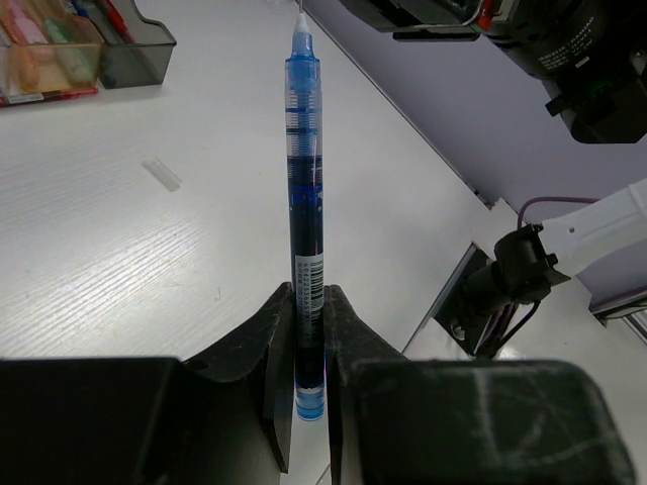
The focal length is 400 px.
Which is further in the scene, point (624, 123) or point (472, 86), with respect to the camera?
point (472, 86)

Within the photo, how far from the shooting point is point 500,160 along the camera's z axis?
76.8 centimetres

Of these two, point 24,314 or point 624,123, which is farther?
point 24,314

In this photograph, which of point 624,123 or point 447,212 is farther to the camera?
point 447,212

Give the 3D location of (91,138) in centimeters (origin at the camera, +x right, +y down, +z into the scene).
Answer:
(-24.6, -11.4, 41.0)

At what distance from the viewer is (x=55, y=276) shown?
333 millimetres

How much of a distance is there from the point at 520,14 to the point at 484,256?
53.4cm

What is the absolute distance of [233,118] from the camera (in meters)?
0.53

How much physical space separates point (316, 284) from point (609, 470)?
9.0 centimetres

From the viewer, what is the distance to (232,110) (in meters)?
0.54

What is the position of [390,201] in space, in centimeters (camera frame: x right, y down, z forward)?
(10.0, -7.3, 61.8)

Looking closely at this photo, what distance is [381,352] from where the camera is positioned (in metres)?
0.08

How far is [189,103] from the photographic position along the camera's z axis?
503mm

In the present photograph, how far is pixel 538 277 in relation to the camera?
480mm

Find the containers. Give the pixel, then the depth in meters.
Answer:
(136, 63), 0.449 meters

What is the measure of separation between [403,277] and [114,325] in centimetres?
36.2

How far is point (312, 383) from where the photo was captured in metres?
0.12

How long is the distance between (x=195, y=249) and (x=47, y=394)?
396 mm

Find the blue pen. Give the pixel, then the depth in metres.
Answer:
(304,182), 0.106 metres
